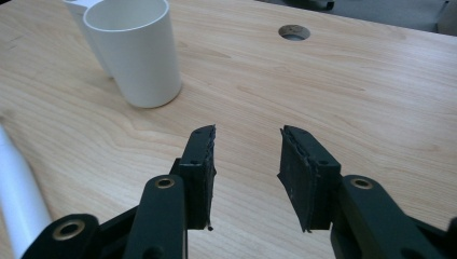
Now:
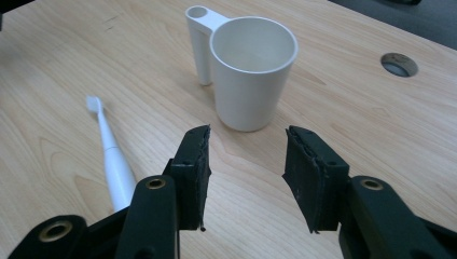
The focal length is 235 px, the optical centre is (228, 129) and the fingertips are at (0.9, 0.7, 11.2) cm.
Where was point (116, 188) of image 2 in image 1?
[6, 188]
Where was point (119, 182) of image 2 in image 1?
[9, 182]
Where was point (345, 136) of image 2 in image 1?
[250, 93]
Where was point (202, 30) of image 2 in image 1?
[79, 11]
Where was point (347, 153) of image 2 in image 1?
[254, 107]
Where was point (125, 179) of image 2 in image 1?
[20, 177]
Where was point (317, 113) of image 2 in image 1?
[223, 81]
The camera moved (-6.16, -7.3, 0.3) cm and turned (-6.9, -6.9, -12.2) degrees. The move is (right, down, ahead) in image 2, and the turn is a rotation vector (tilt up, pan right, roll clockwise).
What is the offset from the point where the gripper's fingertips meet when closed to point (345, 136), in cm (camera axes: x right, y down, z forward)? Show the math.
In image 1: (250, 93)
Lens distortion: small
With the camera's turn undone = (250, 93) rotated by (6.9, 6.9, 12.2) degrees = (290, 71)
Shift in y = 71 - 136 = -65 px
Pixels from centre = 71 - 129 = -58 px
Depth = (focal length × move down - pixels from centre × move ahead) / shift = (235 × (-7.3) - (-58) × 0.3) / (-65) = (-1715.5 - (-17.4)) / (-65) = -1698.1 / (-65) = 26.1 cm
Right of the camera ≈ 13.1 cm
Down from the camera ≈ 0.8 cm
From the fingertips = (right, down, depth) - fingertips = (13.1, 0.8, 26.1) - (0.9, 0.7, 11.2) = (12.2, 0.1, 14.9) cm
Would closing now pinch that exact spot? no
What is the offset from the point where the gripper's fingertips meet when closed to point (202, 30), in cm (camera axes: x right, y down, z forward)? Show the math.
In image 1: (79, 11)
Lens distortion: small
With the camera's turn undone = (79, 11) rotated by (6.9, 6.9, 12.2) degrees = (137, -45)
Shift in y = -45 - 30 = -75 px
Pixels from centre = -45 - 129 = -174 px
Depth = (focal length × move down - pixels from centre × move ahead) / shift = (235 × (-7.3) - (-174) × 0.3) / (-75) = (-1715.5 - (-52.2)) / (-75) = -1663.3 / (-75) = 22.2 cm
Right of the camera = (x - centre x) × depth / focal length = (202 - 228) × 22.2 / 235 = -2.5 cm
Down from the camera = (y - centre y) × depth / focal length = (30 - 129) × 22.2 / 235 = -9.4 cm
From the fingertips = (right, down, depth) - fingertips = (-2.5, -9.4, 22.2) - (0.9, 0.7, 11.2) = (-3.4, -10.1, 11.0) cm
Would closing now pinch that exact spot? no
